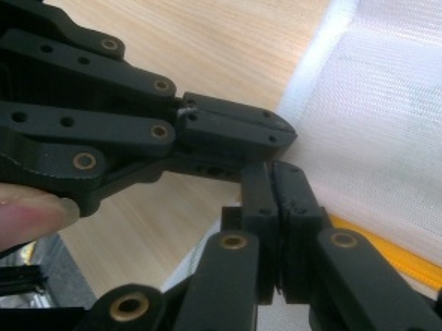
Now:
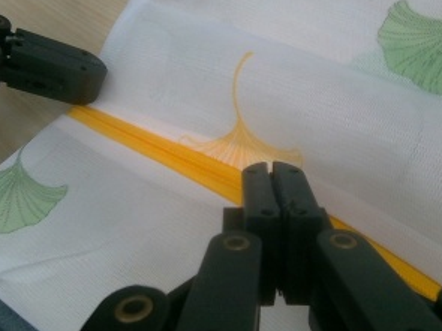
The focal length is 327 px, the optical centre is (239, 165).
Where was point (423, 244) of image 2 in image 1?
out of view
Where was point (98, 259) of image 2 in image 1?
out of view
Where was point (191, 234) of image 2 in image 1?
out of view
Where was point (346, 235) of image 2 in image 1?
on the gripper
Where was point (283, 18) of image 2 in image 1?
out of view
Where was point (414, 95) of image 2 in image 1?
out of view
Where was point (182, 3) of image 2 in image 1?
[407, 28]
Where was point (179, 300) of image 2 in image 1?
on the gripper
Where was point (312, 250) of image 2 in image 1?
on the gripper
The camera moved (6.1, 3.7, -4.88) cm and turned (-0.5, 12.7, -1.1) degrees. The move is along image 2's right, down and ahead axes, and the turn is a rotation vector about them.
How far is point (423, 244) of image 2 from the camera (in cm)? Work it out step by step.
Match in image 1: out of view, so can't triangulate
Depth: about 11.0 cm
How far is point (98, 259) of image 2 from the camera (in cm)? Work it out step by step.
Match in image 1: out of view, so can't triangulate
Depth: about 13.8 cm
